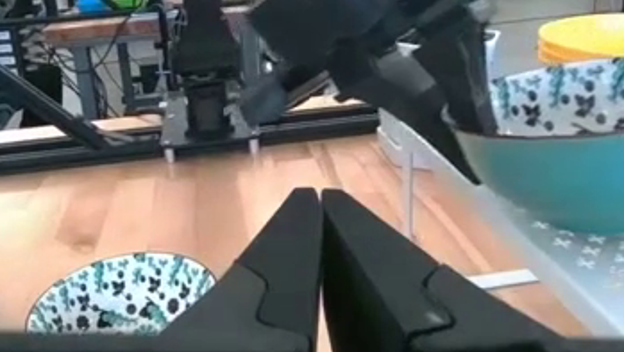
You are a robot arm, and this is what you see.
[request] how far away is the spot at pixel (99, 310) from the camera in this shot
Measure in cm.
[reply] I'd say 42.6cm.
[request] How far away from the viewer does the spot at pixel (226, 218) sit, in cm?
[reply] It's roughly 62.9cm from the lens.
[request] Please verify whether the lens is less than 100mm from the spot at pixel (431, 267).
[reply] Yes
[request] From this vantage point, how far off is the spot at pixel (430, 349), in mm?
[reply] I'd say 59mm.
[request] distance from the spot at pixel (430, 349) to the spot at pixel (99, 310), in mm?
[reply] roughly 411mm
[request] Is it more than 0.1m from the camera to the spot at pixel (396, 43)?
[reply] Yes
